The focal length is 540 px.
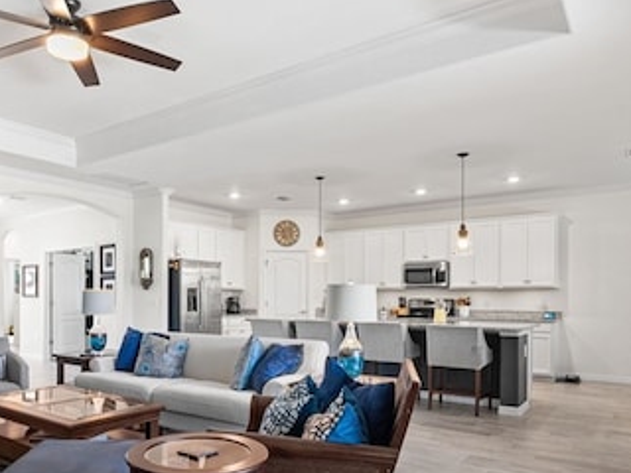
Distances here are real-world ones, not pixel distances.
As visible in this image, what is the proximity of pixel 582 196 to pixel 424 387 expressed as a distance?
3.86m

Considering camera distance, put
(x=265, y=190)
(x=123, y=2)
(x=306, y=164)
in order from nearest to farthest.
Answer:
(x=123, y=2) < (x=306, y=164) < (x=265, y=190)

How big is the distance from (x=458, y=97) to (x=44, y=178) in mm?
4761

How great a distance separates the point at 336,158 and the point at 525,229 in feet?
11.6

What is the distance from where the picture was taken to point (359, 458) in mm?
1948

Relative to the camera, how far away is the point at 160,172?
6.37 meters

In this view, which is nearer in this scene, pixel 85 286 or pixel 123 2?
pixel 123 2

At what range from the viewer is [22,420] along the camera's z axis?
3.02m

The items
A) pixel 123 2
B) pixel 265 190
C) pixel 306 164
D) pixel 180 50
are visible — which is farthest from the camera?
pixel 265 190

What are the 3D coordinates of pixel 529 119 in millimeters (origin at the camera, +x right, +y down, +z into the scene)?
(1762, -956, 5101)

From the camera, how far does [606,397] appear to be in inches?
263

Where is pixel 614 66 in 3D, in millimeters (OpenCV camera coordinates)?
(1924, -1090, 4101)

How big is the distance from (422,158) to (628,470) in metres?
3.59

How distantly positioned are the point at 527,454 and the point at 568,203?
5046 millimetres

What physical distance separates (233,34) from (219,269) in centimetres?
570

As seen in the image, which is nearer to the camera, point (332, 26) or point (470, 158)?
point (332, 26)

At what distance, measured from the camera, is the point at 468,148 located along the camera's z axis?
598 centimetres

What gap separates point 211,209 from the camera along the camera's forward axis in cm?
929

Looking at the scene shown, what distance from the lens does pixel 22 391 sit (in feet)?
12.9

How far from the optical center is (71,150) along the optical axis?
5.98 m

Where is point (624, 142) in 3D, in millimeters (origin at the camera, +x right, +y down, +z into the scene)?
(2960, -864, 6007)

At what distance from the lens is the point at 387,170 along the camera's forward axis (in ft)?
22.4

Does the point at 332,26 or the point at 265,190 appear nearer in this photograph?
the point at 332,26
